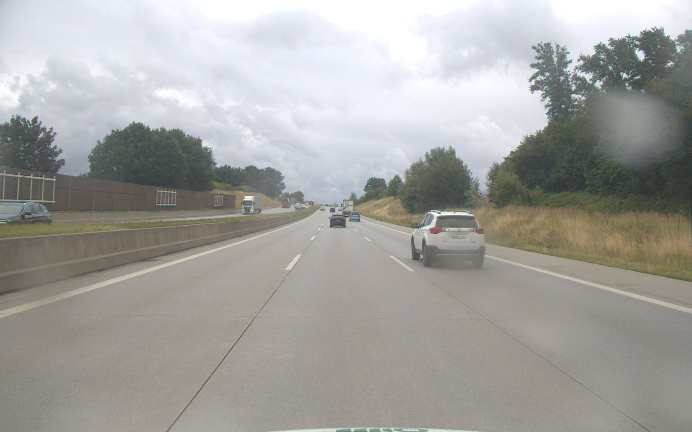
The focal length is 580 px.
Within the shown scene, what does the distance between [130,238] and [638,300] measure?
1410 centimetres

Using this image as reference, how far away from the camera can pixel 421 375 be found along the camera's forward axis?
5.61 meters

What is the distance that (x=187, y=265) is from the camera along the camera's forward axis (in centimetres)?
1697

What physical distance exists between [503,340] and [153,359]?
4134 millimetres

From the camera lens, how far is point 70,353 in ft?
20.6

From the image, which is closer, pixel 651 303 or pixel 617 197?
pixel 651 303

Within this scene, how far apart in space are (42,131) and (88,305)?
57017 millimetres

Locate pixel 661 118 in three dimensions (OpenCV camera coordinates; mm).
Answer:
(26605, -7709, 50024)

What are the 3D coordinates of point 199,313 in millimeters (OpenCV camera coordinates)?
(-2343, 1478, 8932)

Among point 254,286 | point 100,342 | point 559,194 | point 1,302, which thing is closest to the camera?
point 100,342

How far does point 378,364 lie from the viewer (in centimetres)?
603

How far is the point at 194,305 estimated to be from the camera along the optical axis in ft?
32.1

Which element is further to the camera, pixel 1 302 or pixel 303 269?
pixel 303 269

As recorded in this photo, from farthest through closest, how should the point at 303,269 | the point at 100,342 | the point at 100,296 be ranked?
the point at 303,269
the point at 100,296
the point at 100,342

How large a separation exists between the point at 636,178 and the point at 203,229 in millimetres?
43997

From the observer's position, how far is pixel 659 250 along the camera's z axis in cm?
2562

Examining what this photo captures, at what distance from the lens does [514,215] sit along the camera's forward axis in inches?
2105

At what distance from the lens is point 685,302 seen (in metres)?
10.9

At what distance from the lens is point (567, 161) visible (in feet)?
252

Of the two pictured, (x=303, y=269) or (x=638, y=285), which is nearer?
(x=638, y=285)

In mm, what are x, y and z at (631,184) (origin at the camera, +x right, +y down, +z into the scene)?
(27716, -2612, 57710)

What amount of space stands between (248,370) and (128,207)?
242ft

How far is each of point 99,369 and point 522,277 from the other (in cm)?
1145
